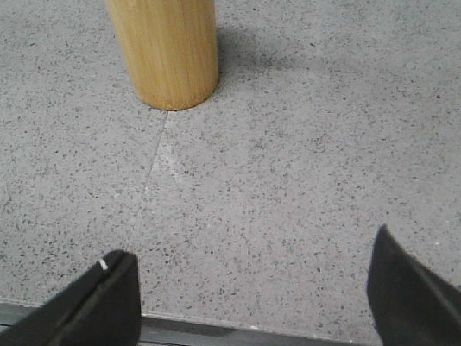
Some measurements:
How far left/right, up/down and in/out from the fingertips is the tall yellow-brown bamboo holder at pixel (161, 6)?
Left 0.060 meters, up 0.067 meters, forward 0.205 meters.

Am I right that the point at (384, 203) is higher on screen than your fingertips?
Yes.

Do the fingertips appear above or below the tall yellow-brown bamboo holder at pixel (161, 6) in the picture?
Below.

